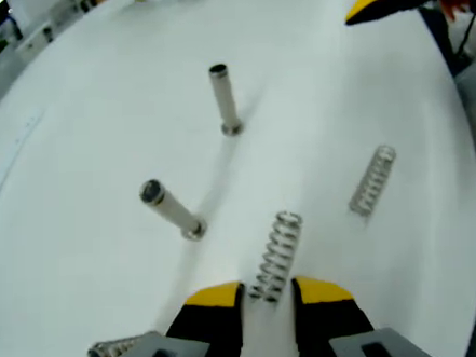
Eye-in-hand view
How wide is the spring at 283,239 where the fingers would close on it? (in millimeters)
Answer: 16 mm.
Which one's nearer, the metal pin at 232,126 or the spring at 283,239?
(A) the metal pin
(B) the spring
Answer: (B) the spring
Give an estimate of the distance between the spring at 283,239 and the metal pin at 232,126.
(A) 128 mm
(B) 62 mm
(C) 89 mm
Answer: (C) 89 mm
